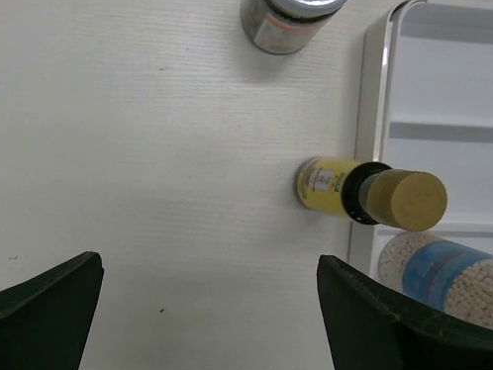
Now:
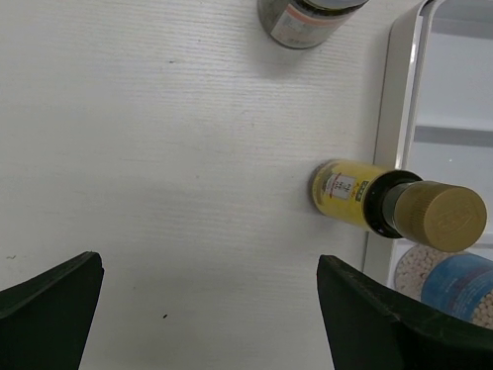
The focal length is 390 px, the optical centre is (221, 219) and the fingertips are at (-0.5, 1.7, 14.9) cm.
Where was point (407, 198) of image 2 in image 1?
[377, 185]
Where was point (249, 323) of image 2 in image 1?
[243, 315]
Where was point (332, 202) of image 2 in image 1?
[315, 195]
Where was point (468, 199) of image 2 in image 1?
[430, 183]
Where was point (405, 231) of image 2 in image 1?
[377, 215]
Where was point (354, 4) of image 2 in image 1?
[327, 12]
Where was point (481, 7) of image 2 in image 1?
[445, 12]
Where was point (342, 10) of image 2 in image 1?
[316, 18]
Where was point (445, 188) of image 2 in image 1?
[409, 174]
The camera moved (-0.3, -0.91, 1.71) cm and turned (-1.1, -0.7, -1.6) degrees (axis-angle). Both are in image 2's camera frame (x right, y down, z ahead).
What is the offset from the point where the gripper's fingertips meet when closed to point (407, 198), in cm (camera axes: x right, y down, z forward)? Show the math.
Match in image 1: (377, 185)
Lens distortion: small
Without the rotation = (377, 185) rotated by (1.1, 0.7, 1.6) degrees = (384, 182)
Disparity in x = 384 − 407 = -23 px
Pixels from centre = 384 − 221 = 163 px
Depth = (focal length × move right − pixels from centre × move ahead) ÷ disparity = (390 × (-0.3) − 163 × 1.71) ÷ (-23) = (-117 − 278.73) ÷ (-23) = -395.73 ÷ (-23) = 17.2 cm
Right of the camera = (x − centre x) × depth ÷ focal length = (407 − 221) × 17.2 ÷ 390 = 8.2 cm
Down from the camera = (y − centre y) × depth ÷ focal length = (198 − 219) × 17.2 ÷ 390 = -0.9 cm
Offset = (right, down, depth) − fingertips = (8.2, -0.9, 17.2) − (-0.5, 1.7, 14.9) = (8.7, -2.6, 2.3) cm
If I closed now, would that point be between the fingertips? no
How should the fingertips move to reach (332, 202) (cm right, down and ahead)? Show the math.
Match in image 1: (315, 195)
Lens distortion: small
Without the rotation = (315, 195) rotated by (1.1, 0.7, 1.6) degrees = (321, 190)
Disparity in y = 190 − 202 = -12 px
Pixels from centre = 190 − 219 = -29 px
Depth = (focal length × move down − pixels from centre × move ahead) ÷ disparity = (390 × (-0.91) − (-29) × 1.71) ÷ (-12) = (-354.9 − (-49.59)) ÷ (-12) = -305.31 ÷ (-12) = 25.4 cm
Right of the camera = (x − centre x) × depth ÷ focal length = (332 − 221) × 25.4 ÷ 390 = 7.2 cm
Down from the camera = (y − centre y) × depth ÷ focal length = (202 − 219) × 25.4 ÷ 390 = -1.1 cm
Offset = (right, down, depth) − fingertips = (7.2, -1.1, 25.4) − (-0.5, 1.7, 14.9) = (7.7, -2.8, 10.5) cm
If I closed now, would that point be between the fingertips? no
